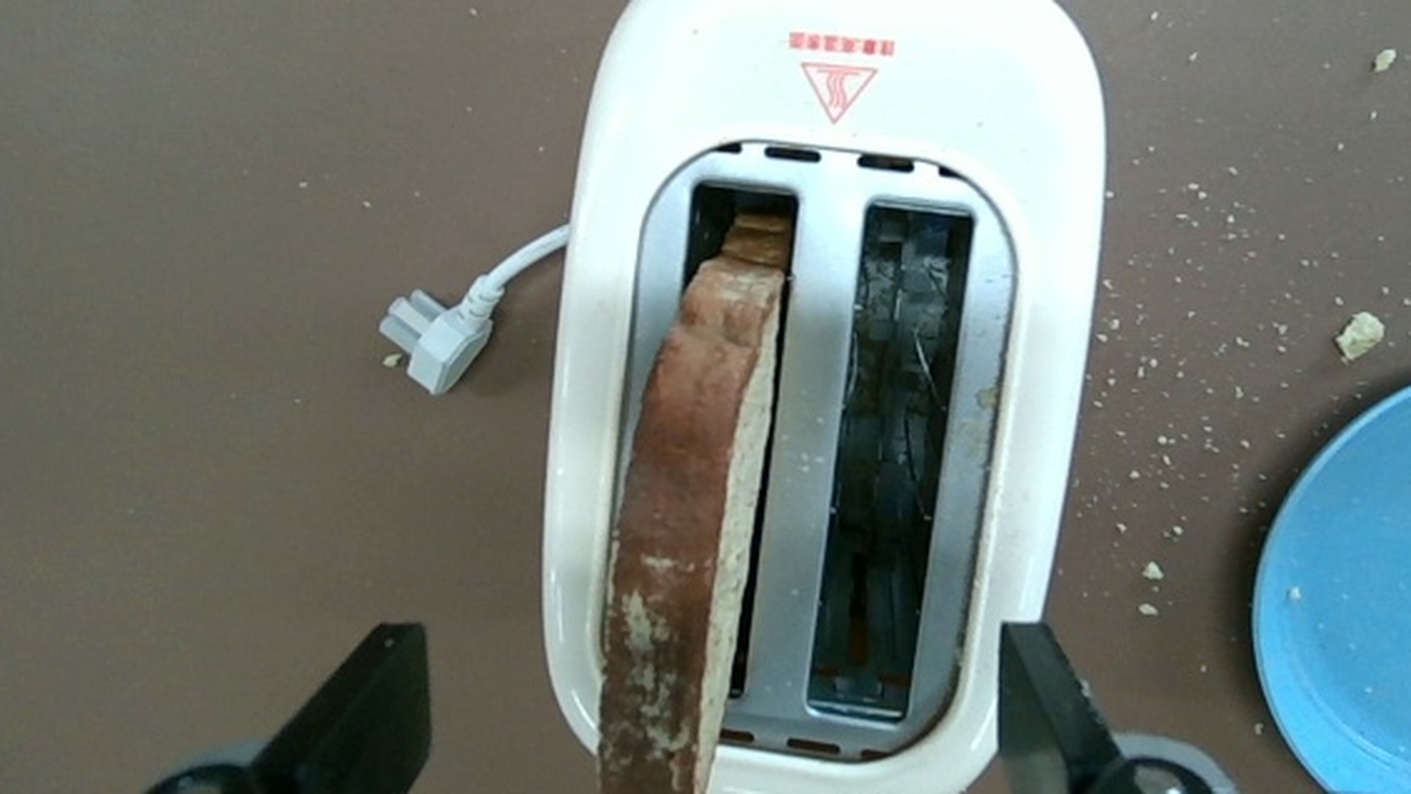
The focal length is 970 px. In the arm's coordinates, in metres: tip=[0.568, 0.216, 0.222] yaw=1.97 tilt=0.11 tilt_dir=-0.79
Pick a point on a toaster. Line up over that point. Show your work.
Toaster: at (820, 43)
Where the gripper would land: (723, 624)
Gap right in the image ~ 0.015 m
Gap up in the image ~ 0.108 m
Image right, in the arm's axes = (cos(yaw), sin(yaw)) = (cos(1.97), sin(1.97)) = (-0.389, 0.921)
Image up, in the arm's axes = (-sin(yaw), cos(yaw)) = (-0.921, -0.389)
Move = gap right * image right + gap up * image up = 0.015 * (-0.389, 0.921) + 0.108 * (-0.921, -0.389) = (-0.105, -0.028) m
New position = tip + move = (0.568, 0.216) + (-0.105, -0.028) = (0.463, 0.188) m
Length of the move = sqrt((-0.105)**2 + (-0.028)**2) = 0.109 m
Already lined up (within 0.02 m)? 0.109 >= 0.02, so no
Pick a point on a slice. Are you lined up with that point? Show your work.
Slice: at (698, 543)
Where the gripper would land: (723, 624)
Gap right in the image ~ -0.003 m
Gap up in the image ~ 0.018 m
Image right, in the arm's axes = (cos(yaw), sin(yaw)) = (cos(1.97), sin(1.97)) = (-0.389, 0.921)
Image up, in the arm's axes = (-sin(yaw), cos(yaw)) = (-0.921, -0.389)
Move = gap right * image right + gap up * image up = -0.003 * (-0.389, 0.921) + 0.018 * (-0.921, -0.389) = (-0.015, -0.010) m
New position = tip + move = (0.568, 0.216) + (-0.015, -0.010) = (0.553, 0.206) m
Length of the move = sqrt((-0.015)**2 + (-0.010)**2) = 0.018 m
Lined up (within 0.02 m)? 0.018 < 0.02, so yes
